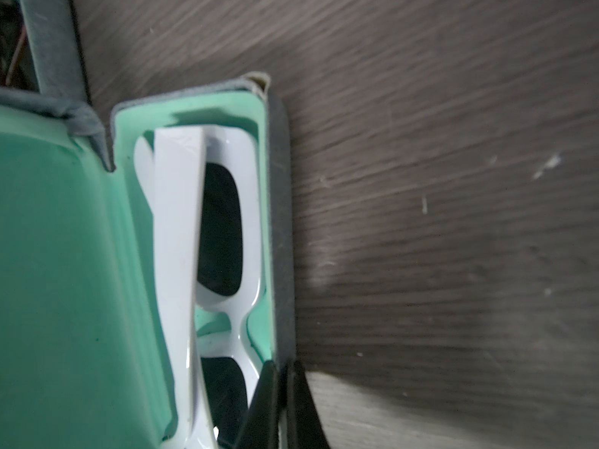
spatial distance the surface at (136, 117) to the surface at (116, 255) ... 2 in
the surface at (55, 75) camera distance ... 4 in
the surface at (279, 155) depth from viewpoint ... 3 in
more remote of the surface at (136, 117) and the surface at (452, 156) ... The surface at (136, 117)
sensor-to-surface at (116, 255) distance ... 4 in
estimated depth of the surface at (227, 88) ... 3 in
